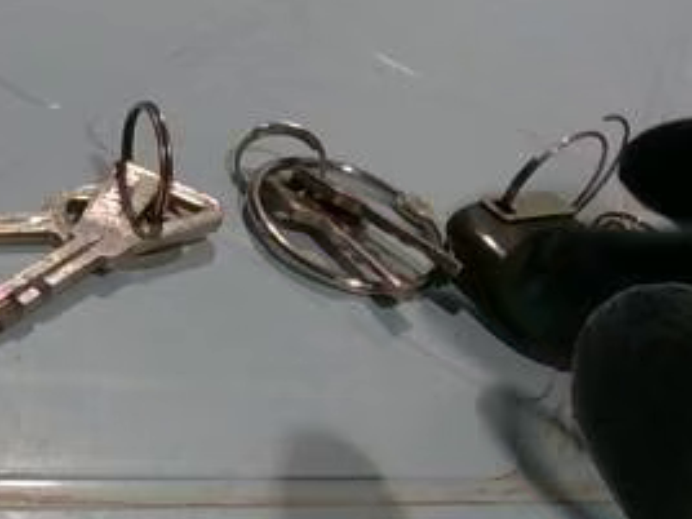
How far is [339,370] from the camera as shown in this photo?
0.562ft

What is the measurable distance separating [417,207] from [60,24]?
104mm

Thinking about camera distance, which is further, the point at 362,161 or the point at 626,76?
the point at 626,76

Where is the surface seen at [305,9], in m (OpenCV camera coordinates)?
(-0.012, -0.075, 0.311)

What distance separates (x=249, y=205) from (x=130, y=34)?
0.081 meters

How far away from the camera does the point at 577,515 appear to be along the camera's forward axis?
0.159 meters

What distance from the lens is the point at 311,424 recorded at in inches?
6.23

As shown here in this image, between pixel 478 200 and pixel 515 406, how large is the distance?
52mm

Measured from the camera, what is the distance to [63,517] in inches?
5.03

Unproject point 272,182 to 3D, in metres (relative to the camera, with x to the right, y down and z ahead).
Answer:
(-0.014, -0.016, 0.208)

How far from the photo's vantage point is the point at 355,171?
8.57 inches

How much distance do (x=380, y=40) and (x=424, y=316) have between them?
0.134m

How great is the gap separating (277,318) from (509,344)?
4.3 centimetres

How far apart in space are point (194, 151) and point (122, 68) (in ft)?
0.128

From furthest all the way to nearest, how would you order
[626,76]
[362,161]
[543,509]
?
[626,76], [362,161], [543,509]

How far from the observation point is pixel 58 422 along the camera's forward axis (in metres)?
0.142

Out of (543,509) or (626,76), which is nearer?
(543,509)

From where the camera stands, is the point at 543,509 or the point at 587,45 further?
the point at 587,45

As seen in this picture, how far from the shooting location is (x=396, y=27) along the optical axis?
12.56 inches

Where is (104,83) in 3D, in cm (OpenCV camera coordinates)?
(-5.4, -4.0, 23.2)

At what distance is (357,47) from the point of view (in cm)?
29.5

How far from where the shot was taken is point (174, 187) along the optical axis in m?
0.193

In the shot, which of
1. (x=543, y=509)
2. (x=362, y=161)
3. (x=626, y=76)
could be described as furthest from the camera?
(x=626, y=76)
